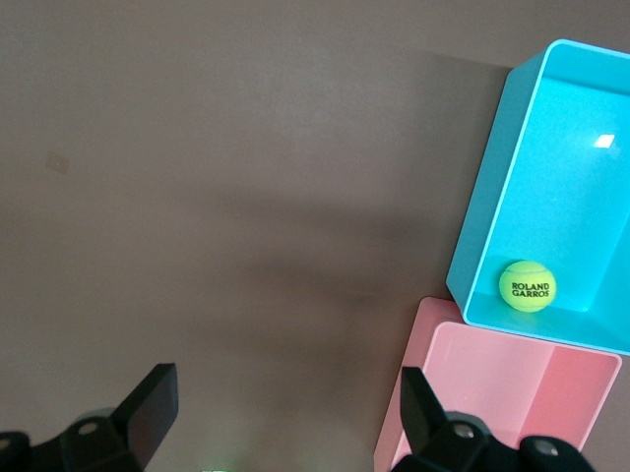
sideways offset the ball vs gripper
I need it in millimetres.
288 mm to the right
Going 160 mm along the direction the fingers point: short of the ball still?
yes
